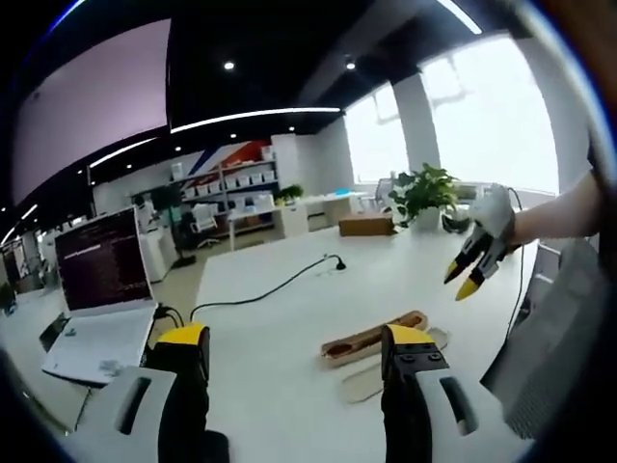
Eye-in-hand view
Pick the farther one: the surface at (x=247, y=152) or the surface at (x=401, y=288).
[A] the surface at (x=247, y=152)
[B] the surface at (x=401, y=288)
A
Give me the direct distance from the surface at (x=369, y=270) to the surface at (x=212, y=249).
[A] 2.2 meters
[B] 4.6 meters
B
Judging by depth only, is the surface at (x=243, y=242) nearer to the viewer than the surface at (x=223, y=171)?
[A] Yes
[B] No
A
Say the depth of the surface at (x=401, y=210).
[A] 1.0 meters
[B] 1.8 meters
A
